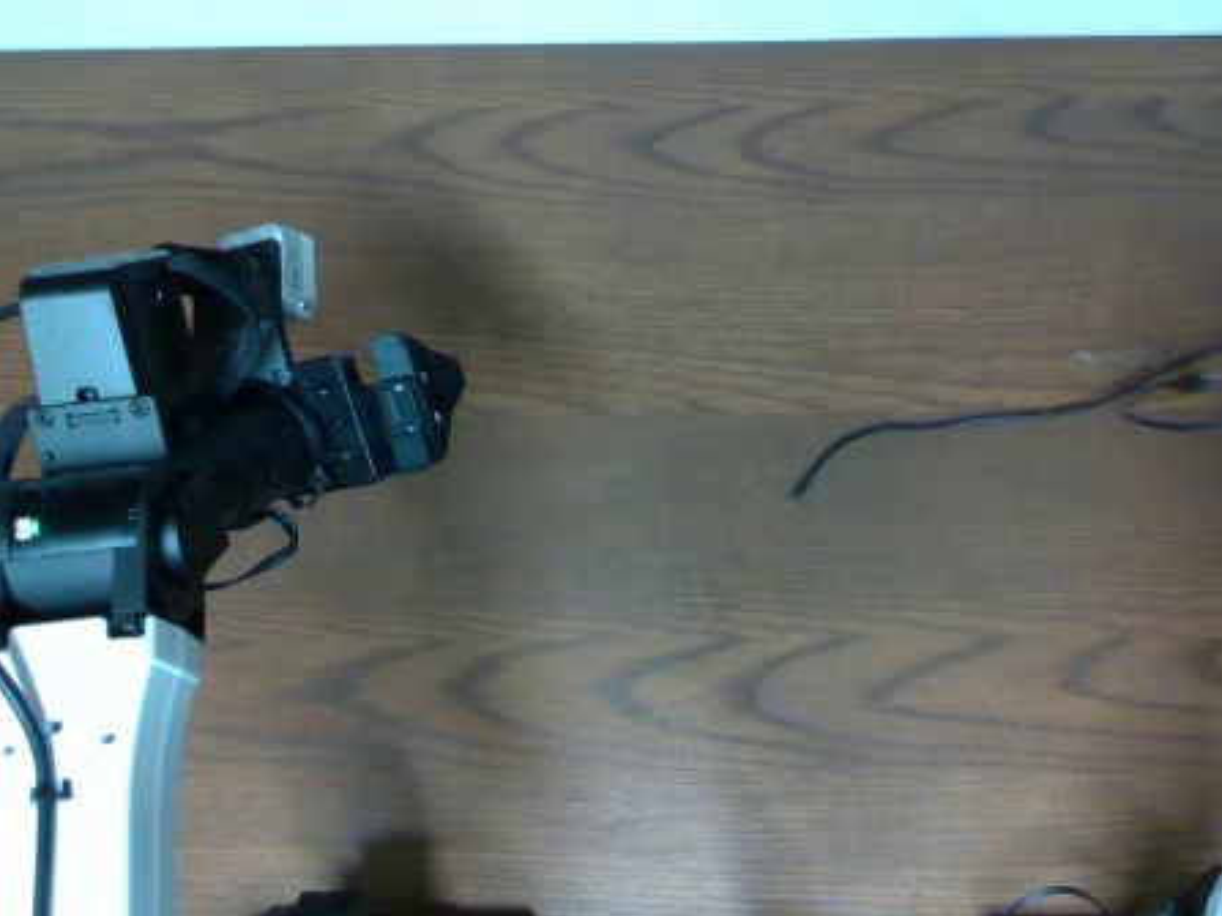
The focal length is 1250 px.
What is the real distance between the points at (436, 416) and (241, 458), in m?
0.115
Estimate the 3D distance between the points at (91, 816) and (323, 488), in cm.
22.6
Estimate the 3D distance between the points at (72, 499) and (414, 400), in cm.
18.4
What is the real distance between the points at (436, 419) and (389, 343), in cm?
5.2
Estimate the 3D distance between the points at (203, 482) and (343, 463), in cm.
11.5
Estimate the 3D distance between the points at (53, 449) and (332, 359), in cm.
13.4
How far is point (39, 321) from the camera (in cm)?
47.8
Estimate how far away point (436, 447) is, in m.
0.614
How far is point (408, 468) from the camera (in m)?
0.615
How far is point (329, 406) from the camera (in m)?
0.595
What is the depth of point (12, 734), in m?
0.426
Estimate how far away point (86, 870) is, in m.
0.411
